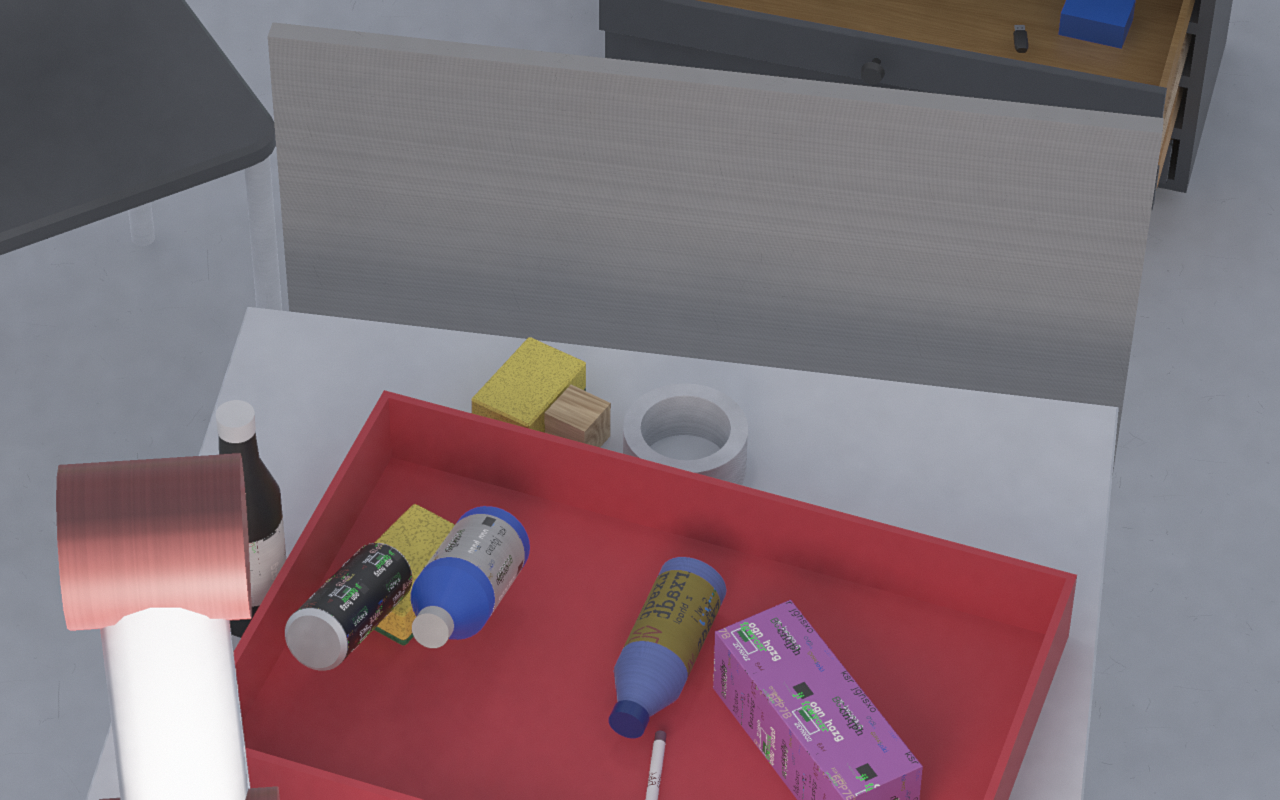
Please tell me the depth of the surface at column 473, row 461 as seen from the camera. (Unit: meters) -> I'd estimate 3.15 metres.
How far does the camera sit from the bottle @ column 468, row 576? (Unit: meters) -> Its depth is about 2.93 metres.
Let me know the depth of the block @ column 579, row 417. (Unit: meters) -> Its depth is about 3.17 metres.
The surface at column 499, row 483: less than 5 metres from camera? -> Yes.
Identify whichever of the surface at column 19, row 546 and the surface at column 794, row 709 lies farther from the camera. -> The surface at column 19, row 546 is farther.
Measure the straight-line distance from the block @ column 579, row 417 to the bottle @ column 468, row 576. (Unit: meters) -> Just about 0.28 metres.
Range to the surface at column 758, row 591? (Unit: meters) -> 3.08 metres.
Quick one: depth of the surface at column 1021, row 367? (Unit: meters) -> Approximately 3.46 metres.
